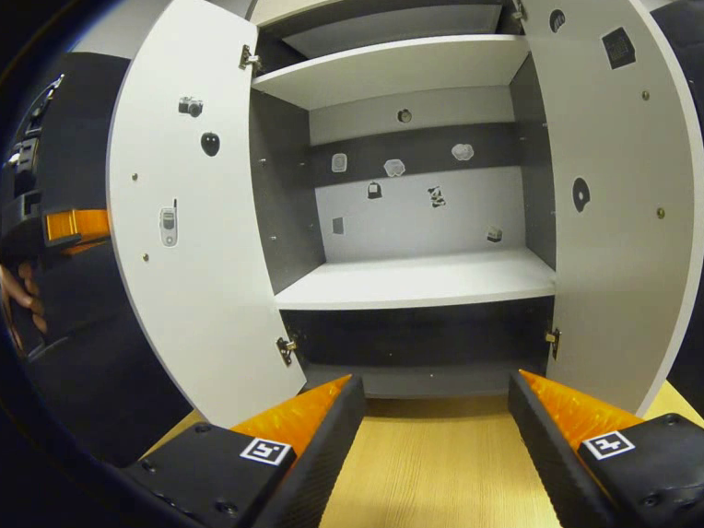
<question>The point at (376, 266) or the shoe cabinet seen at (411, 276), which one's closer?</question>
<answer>The shoe cabinet seen at (411, 276).</answer>
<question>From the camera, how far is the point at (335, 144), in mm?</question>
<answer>531 millimetres.</answer>
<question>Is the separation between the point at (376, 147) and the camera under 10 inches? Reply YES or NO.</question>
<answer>NO.</answer>
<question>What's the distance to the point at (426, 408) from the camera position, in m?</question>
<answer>0.432 metres.</answer>
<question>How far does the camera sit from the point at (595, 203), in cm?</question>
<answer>18.2 centimetres.</answer>
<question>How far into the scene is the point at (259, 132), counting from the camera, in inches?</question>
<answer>15.7 inches.</answer>
